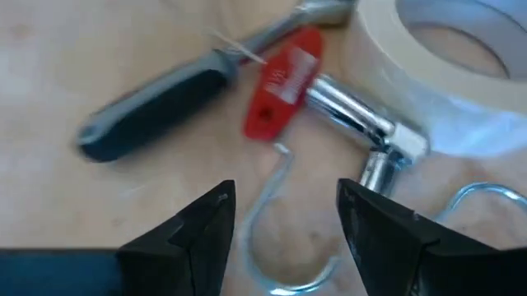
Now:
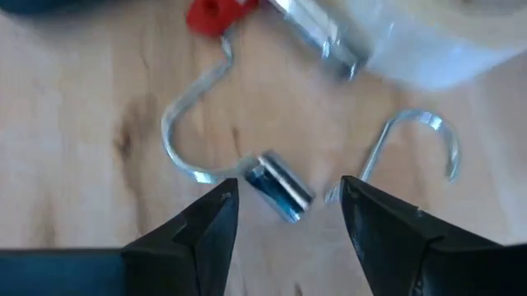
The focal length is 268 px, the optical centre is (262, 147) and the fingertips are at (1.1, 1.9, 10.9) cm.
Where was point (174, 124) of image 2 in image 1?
[252, 238]
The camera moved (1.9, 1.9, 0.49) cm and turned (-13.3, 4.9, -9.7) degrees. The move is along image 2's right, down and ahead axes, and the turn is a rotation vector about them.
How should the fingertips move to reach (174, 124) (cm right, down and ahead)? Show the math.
Same point in image 1: (252, 238)
Lens distortion: small
Corrected for the turn = (252, 238) rotated by (13.3, -4.9, 9.7) degrees = (220, 169)
Disparity in x = 220 − 174 = 46 px
Pixels from centre = 220 − 262 = -42 px
Depth = (focal length × move right − pixels from centre × move ahead) / disparity = (268 × 1.9 − (-42) × 0.49) / 46 = (509.2 − (-20.58)) / 46 = 529.78 / 46 = 11.5 cm
Right of the camera = (x − centre x) × depth / focal length = (174 − 262) × 11.5 / 268 = -3.8 cm
Down from the camera = (y − centre y) × depth / focal length = (124 − 147) × 11.5 / 268 = -1.0 cm
Offset = (right, down, depth) − fingertips = (-3.8, -1.0, 11.5) − (1.1, 1.9, 10.9) = (-4.9, -2.9, 0.6) cm
Between the fingers? no
